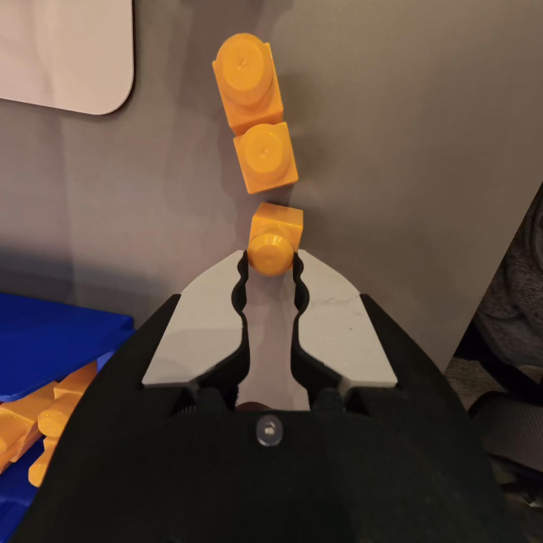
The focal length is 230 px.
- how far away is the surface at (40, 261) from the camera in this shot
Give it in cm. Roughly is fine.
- Approx. 20 cm.
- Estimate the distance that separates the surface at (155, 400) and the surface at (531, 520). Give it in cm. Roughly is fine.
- Approx. 173 cm.
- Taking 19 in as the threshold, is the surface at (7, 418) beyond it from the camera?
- No.
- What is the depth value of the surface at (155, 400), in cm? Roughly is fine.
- Approx. 6 cm.
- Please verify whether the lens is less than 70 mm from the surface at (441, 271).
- No.
